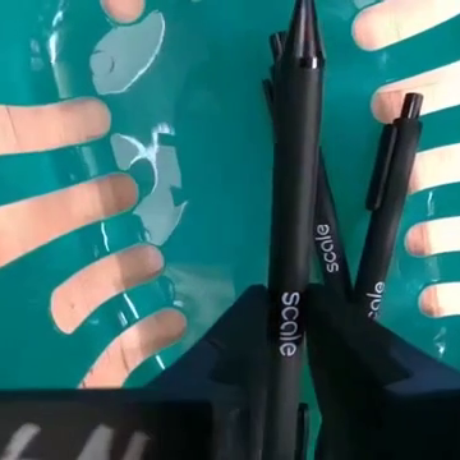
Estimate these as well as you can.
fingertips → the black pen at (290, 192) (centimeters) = 3.3
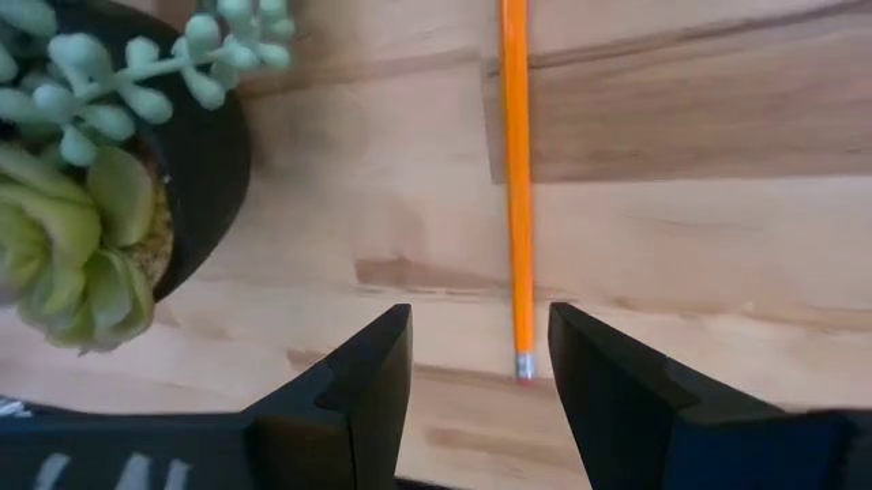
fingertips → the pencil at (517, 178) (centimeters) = 5.4
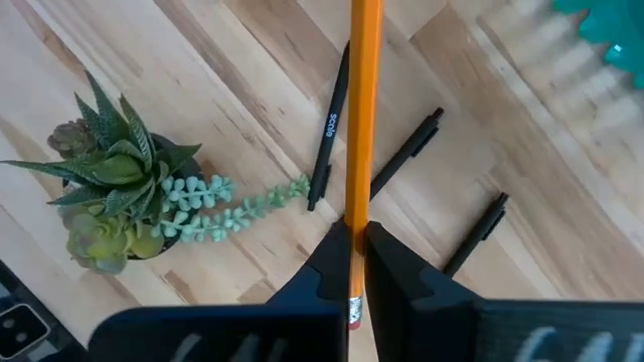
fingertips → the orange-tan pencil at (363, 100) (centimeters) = 4.5
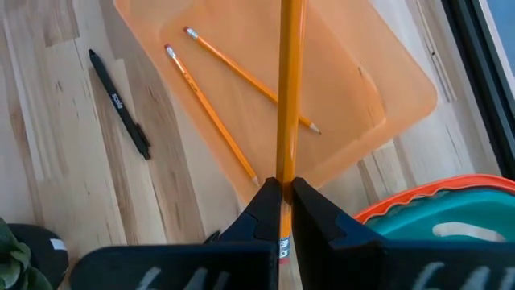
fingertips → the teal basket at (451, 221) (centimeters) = 24.7
